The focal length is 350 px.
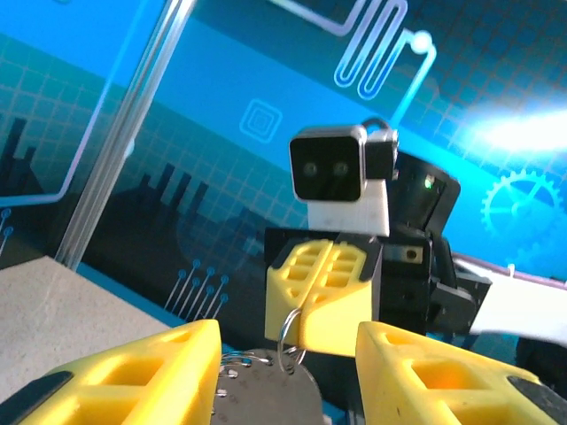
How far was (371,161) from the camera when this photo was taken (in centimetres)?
19.9

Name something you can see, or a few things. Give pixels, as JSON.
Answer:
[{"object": "gray disc", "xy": [266, 394]}]

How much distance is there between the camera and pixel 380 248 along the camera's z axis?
0.179m

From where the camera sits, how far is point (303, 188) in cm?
21.2

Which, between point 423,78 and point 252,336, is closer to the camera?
point 423,78

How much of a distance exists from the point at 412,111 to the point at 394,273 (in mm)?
566

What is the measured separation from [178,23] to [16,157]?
398 millimetres

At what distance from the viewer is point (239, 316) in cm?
77.6

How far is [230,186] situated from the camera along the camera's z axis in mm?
748

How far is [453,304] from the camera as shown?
268mm

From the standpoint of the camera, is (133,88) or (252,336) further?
(252,336)

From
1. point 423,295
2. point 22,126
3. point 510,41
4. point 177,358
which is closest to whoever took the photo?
point 177,358

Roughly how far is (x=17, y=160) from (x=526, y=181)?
924mm

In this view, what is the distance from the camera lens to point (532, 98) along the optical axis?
2.156ft

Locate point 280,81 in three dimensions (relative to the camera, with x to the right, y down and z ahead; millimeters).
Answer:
(-6, -267, 707)

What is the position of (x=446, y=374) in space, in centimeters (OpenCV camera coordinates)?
(3.4, 3.4, 7.1)

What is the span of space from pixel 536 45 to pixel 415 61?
0.221 m

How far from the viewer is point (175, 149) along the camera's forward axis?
29.57 inches
